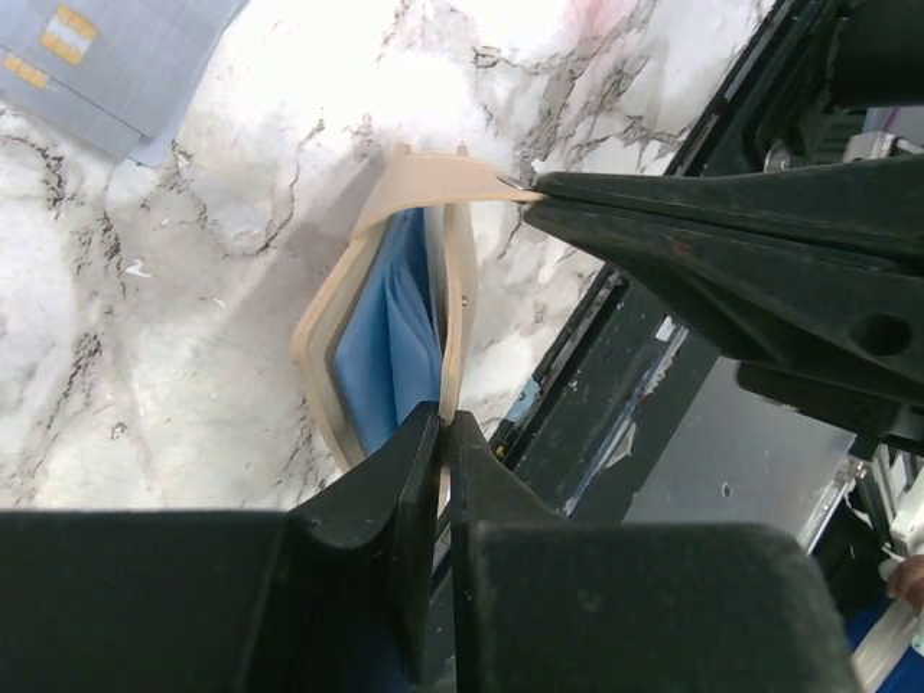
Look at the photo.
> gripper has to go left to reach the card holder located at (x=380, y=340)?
yes
